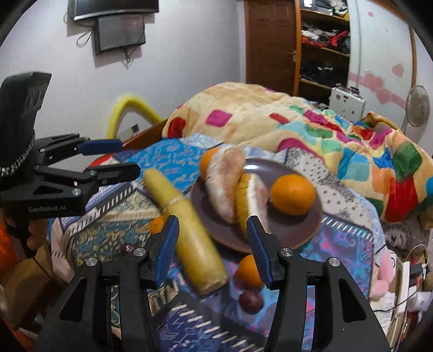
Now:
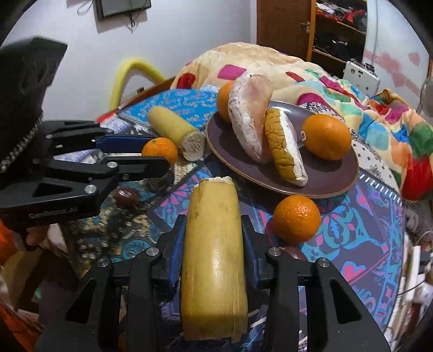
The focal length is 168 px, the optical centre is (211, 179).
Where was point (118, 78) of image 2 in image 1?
[114, 115]
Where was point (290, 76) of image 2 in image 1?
[273, 118]
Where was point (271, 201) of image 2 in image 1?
[237, 256]
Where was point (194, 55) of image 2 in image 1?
[186, 92]
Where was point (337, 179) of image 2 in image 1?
[299, 232]
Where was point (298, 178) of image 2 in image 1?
hidden
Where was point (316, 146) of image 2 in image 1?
[281, 206]
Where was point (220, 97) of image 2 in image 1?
[202, 165]
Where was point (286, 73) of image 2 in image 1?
[270, 116]
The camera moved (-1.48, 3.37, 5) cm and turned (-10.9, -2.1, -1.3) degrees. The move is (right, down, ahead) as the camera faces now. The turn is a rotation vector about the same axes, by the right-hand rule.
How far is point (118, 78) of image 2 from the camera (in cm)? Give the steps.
Same point in image 1: (114, 115)
Lens distortion: too large to triangulate
Estimated depth ~ 90.0 cm
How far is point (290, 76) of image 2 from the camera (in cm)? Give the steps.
Same point in image 1: (273, 118)
Lens distortion: too large to triangulate
Estimated depth ~ 44.0 cm
